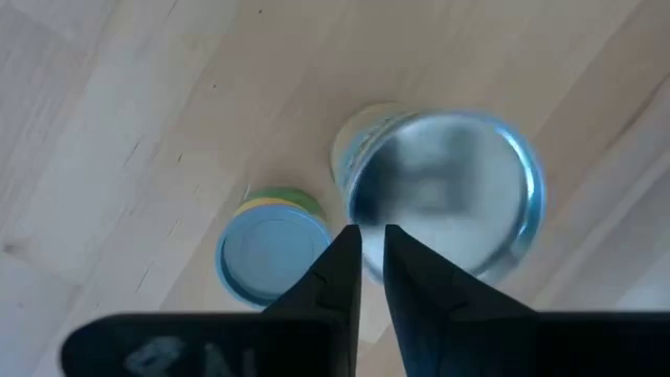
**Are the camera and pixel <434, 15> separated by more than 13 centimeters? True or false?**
true

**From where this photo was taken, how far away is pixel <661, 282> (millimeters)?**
248 millimeters or so.

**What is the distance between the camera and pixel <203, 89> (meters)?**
0.186 meters, roughly.

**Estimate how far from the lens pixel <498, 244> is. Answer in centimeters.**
About 12.6 centimeters.

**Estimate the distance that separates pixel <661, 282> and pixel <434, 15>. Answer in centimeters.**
Roughly 26.0 centimeters.

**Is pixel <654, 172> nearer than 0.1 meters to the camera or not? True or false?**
false

